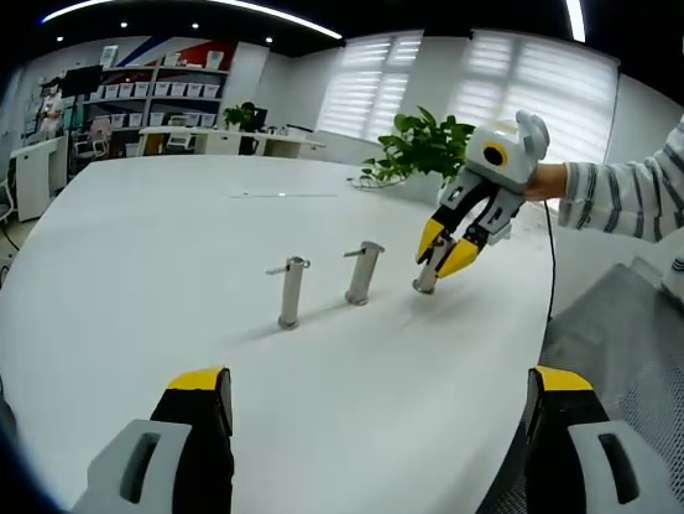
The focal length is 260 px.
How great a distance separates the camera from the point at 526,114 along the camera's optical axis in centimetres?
18.8

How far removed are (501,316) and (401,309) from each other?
0.16m

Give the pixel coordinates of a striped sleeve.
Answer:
(653, 191)

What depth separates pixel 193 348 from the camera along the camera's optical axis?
170 mm

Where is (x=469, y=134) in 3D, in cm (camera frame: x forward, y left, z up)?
(80.1, -45.3, 45.4)

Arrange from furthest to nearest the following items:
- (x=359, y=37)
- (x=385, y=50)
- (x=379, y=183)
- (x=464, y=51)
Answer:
(x=359, y=37)
(x=385, y=50)
(x=464, y=51)
(x=379, y=183)

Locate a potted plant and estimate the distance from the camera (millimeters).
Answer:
[427, 148], 838 millimeters

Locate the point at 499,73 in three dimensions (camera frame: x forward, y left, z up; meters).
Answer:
(1.870, -1.563, 1.949)

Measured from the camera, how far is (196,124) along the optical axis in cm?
391.4

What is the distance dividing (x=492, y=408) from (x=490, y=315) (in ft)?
0.55

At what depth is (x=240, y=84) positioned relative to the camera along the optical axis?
413.4cm

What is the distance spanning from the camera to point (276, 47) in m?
4.15

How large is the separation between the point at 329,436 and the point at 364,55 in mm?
4485

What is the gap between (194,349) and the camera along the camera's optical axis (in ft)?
0.56

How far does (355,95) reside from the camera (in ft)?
11.17

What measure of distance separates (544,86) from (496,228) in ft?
9.03

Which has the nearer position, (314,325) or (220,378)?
(220,378)

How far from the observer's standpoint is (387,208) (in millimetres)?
695

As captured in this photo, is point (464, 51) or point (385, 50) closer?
point (464, 51)
